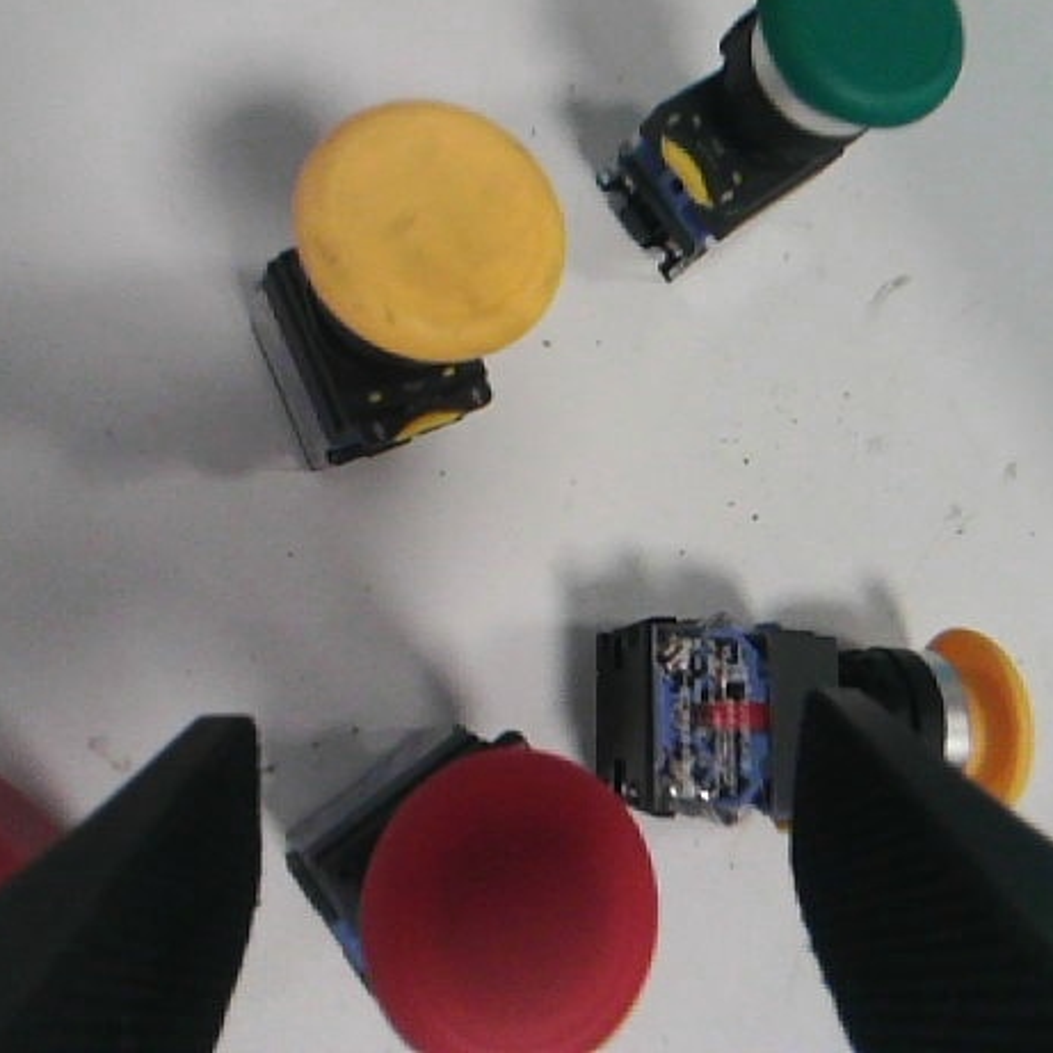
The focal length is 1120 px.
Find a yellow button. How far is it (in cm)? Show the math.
Location: (430, 220)
Opposite edges: (295, 232), (563, 232)
Apparent size = 563 − 295 = 268 px
Physical size ≈ 3.7 cm
Depth = focal length × physical size / apparent size = 1120 × 3.7 / 268 = 15.5 cm
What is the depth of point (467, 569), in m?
0.23
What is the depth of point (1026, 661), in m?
0.26
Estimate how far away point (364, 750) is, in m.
0.21
